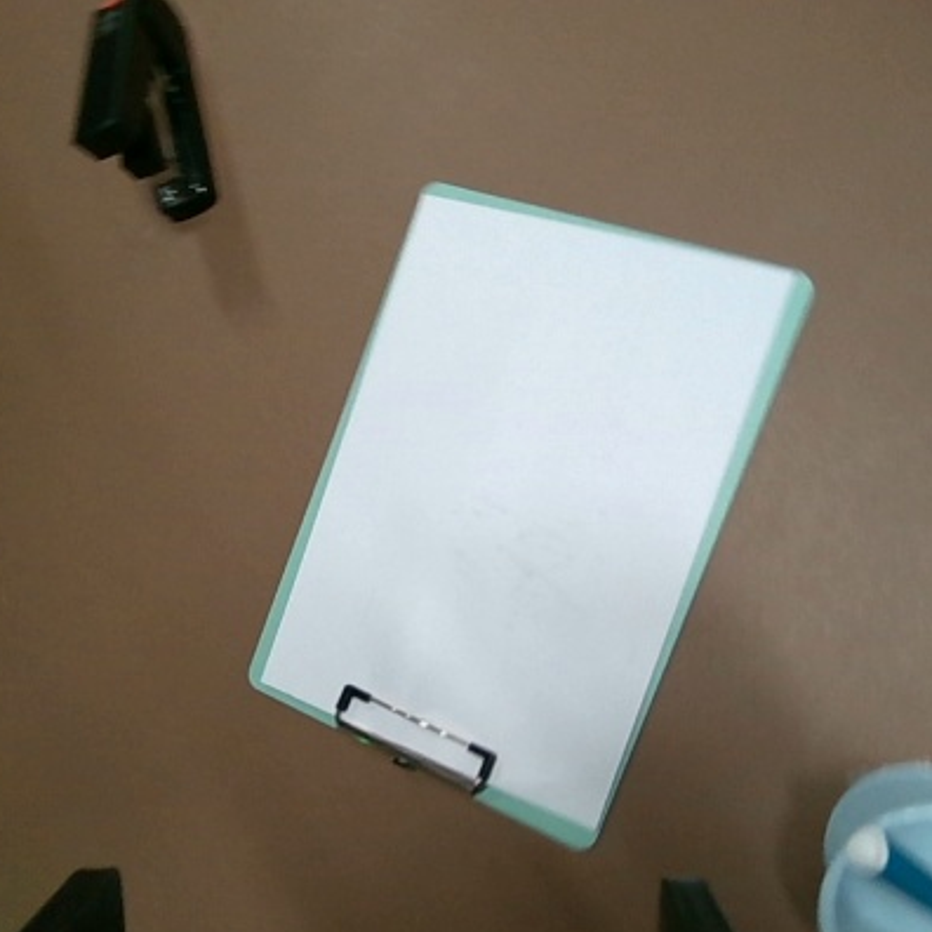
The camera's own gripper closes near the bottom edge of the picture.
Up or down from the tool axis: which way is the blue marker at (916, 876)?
down

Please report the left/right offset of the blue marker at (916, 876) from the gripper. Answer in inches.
right: 8.2 in

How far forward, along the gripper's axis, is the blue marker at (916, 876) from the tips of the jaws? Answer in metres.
0.210 m

